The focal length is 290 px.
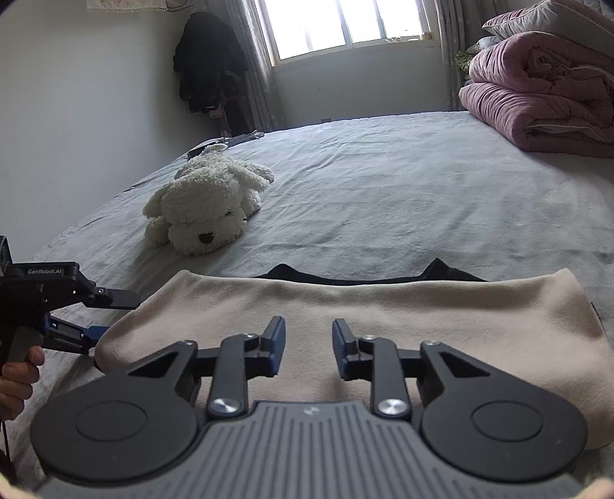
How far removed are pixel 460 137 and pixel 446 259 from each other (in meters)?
0.546

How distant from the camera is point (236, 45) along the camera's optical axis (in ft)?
6.063

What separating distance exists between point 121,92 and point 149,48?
1.669 ft

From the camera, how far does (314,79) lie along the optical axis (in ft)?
6.709

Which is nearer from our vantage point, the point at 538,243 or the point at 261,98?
the point at 538,243

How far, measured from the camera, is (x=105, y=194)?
1.521 m

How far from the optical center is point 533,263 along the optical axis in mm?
212

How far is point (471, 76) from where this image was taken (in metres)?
0.785

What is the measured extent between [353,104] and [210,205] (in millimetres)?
2115

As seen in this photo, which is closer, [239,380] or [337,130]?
[239,380]

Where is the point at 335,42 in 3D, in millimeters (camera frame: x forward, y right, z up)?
(1913, 221, 1788)

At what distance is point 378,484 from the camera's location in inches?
1.41

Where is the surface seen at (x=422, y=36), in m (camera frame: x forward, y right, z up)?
(1.569, 0.862, 1.657)

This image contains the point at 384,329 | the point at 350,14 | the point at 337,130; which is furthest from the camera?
the point at 350,14

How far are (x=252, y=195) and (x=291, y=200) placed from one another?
0.219 feet

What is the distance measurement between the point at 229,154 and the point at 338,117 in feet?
4.711

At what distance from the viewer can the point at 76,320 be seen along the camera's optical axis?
29.7 centimetres

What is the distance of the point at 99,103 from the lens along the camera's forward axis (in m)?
1.341

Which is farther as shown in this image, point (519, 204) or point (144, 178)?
point (144, 178)

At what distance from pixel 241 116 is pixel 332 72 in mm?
888

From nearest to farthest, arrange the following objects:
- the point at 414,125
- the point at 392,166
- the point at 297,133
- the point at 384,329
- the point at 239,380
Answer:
the point at 239,380 → the point at 384,329 → the point at 392,166 → the point at 414,125 → the point at 297,133

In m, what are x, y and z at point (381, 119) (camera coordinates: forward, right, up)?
(1.064, 0.300, 0.561)

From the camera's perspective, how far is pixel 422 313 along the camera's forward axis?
7.58 inches
